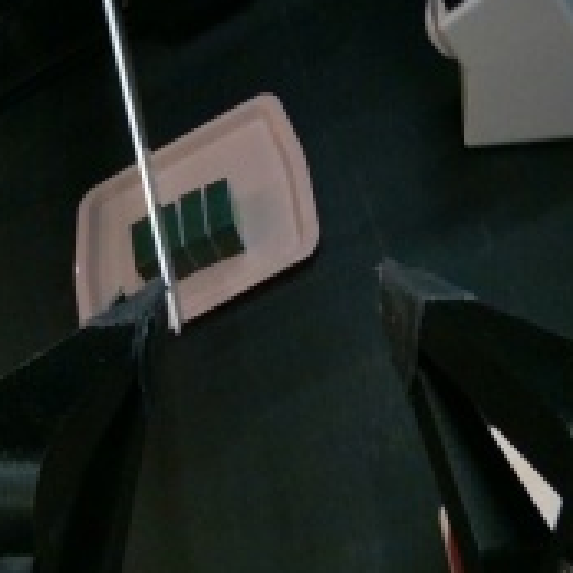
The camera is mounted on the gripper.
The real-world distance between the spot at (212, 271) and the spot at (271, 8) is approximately 259 millimeters.
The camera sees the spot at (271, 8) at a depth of 559 millimeters.
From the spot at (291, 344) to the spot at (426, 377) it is 273 millimeters.
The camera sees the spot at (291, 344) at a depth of 397 millimeters.
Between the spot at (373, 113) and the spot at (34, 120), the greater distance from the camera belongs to the spot at (34, 120).
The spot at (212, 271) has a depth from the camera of 435 millimeters.
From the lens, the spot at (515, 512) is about 111 millimeters away.
